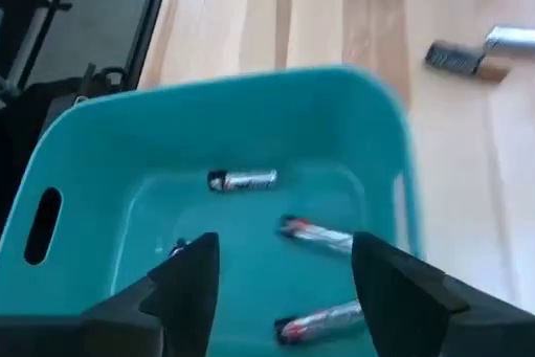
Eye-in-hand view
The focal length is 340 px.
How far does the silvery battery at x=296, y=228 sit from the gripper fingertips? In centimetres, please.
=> 10.3
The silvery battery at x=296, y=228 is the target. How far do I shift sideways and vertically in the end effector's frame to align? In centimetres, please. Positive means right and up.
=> 1.7, -4.1
